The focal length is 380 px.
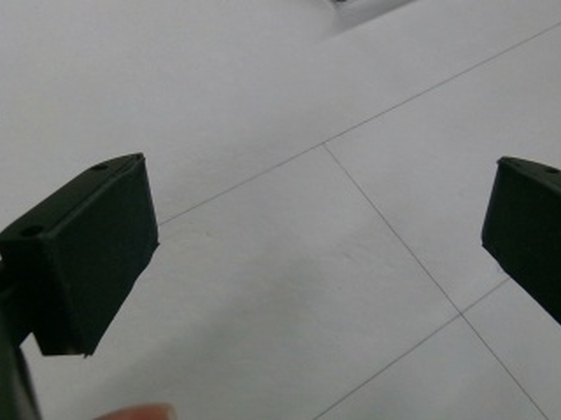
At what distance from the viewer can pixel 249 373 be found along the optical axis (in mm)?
130

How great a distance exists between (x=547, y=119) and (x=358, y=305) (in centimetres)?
13.4

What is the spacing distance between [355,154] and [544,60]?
124mm

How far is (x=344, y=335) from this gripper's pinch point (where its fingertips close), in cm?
5.8

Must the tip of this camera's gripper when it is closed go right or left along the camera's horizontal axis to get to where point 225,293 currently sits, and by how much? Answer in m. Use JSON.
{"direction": "left", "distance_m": 0.029}

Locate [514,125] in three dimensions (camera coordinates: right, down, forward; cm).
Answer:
(11.2, -4.1, 17.7)

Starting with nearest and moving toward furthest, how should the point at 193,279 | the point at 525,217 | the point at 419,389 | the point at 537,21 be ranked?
the point at 525,217
the point at 419,389
the point at 193,279
the point at 537,21

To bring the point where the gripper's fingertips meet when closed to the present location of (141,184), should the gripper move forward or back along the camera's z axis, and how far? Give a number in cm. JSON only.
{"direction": "back", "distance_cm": 1.9}

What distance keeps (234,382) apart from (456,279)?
90mm

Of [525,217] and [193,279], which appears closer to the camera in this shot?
[525,217]

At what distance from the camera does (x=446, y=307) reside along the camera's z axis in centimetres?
13.9

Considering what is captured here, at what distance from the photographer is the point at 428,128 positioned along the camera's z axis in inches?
7.00

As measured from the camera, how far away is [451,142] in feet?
0.570

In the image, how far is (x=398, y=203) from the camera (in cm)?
15.9

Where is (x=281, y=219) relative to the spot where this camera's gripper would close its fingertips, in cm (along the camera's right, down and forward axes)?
(-0.8, 0.9, 5.0)

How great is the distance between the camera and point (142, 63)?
0.206m

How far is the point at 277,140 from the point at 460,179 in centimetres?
8.4

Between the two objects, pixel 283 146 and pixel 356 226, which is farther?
pixel 283 146

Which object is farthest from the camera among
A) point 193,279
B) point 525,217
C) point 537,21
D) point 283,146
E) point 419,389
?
point 537,21

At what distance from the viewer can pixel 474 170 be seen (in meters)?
0.166

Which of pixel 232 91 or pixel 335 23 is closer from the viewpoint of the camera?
pixel 232 91

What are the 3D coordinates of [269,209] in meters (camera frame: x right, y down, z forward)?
(-0.005, 0.000, 0.160)

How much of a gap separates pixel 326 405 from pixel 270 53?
6.78 inches

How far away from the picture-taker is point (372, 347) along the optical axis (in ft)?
0.435

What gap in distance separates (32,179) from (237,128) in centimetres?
9.3

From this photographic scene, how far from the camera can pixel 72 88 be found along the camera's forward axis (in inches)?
7.80

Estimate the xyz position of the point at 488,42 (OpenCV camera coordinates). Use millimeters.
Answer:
(115, -93, 204)
